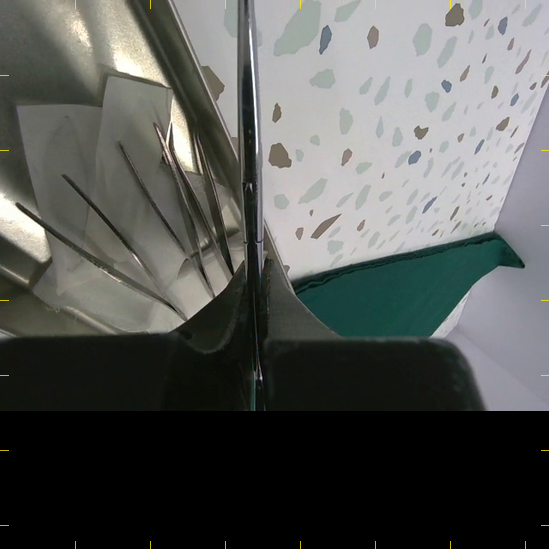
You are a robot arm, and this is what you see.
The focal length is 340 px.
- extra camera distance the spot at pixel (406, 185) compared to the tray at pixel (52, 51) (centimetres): 17.9
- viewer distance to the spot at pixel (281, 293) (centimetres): 10.2
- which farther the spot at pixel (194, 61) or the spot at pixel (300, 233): spot at pixel (300, 233)
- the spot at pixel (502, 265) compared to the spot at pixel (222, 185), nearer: spot at pixel (222, 185)
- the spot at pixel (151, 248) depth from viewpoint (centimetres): 14.4
